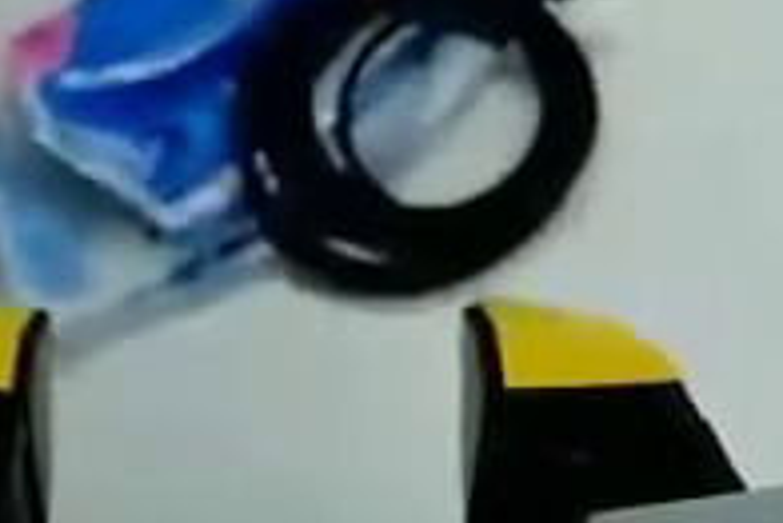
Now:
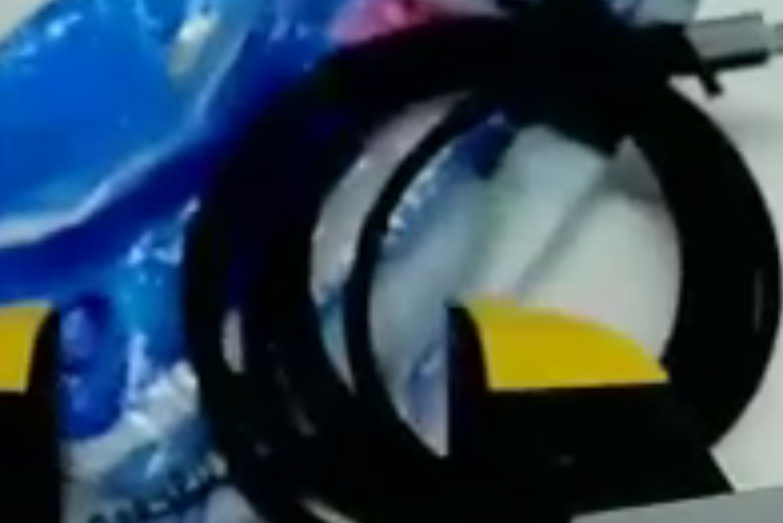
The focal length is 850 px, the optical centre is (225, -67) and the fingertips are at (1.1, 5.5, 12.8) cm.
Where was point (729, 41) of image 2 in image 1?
out of view
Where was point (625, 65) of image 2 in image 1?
out of view
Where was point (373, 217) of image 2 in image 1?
[348, 81]
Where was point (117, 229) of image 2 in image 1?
[189, 84]
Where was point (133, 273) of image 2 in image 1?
[198, 112]
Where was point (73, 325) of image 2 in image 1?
[153, 149]
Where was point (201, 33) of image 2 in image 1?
out of view
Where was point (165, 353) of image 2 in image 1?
[218, 157]
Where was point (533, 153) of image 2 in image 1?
[452, 46]
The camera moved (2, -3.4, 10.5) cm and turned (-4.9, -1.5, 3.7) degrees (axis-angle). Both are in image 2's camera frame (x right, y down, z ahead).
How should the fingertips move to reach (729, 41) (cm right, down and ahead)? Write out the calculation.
Same point in image 1: out of view, so can't triangulate
Estimated depth ≈ 13.3 cm
Right of the camera ≈ 9.1 cm
Down from the camera ≈ 2.0 cm
From the fingertips = (right, down, depth) - fingertips = (9.1, 2.0, 13.3) - (1.1, 5.5, 12.8) = (8.0, -3.5, 0.5) cm
Would closing now pinch that exact spot? no
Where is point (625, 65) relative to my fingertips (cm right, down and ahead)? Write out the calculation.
Same point in image 1: out of view, so can't triangulate
Estimated depth ≈ 14.0 cm
Right of the camera ≈ 7.2 cm
Down from the camera ≈ 2.4 cm
From the fingertips = (right, down, depth) - fingertips = (7.2, 2.4, 14.0) - (1.1, 5.5, 12.8) = (6.1, -3.1, 1.2) cm
Would closing now pinch that exact spot? no
